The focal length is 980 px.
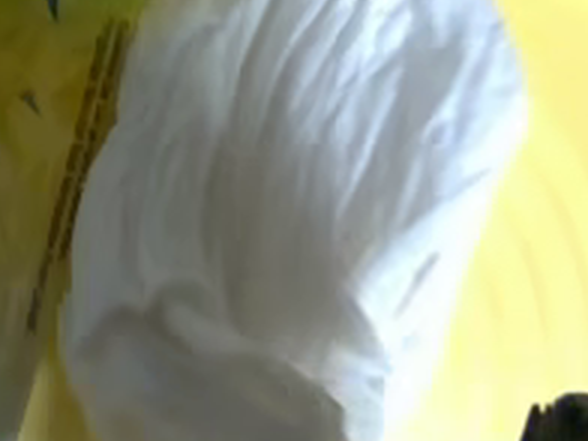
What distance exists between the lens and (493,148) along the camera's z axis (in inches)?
4.97

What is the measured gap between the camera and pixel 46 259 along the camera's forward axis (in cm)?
11.7

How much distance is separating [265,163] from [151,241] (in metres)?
0.016

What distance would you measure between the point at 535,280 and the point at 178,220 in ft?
0.211

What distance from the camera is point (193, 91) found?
0.114m

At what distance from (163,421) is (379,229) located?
34 millimetres

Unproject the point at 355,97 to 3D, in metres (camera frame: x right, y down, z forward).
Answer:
(0.007, -0.015, 0.120)

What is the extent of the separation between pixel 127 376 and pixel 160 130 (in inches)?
1.11

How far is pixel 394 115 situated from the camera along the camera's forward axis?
12.1 centimetres

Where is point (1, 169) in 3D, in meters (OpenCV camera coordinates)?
(-0.034, -0.006, 0.113)

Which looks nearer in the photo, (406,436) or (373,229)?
(373,229)

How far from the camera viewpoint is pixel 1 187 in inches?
4.44

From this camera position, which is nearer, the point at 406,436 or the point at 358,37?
the point at 358,37

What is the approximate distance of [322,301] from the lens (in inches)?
4.65

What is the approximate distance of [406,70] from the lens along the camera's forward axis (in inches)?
4.79

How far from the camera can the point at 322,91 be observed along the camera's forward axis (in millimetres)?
118

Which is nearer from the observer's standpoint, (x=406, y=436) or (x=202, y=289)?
(x=202, y=289)

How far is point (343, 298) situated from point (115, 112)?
0.112 feet

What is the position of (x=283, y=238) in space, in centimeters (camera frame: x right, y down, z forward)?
(-0.2, 0.2, 11.7)

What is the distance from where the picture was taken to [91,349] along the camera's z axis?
0.356ft
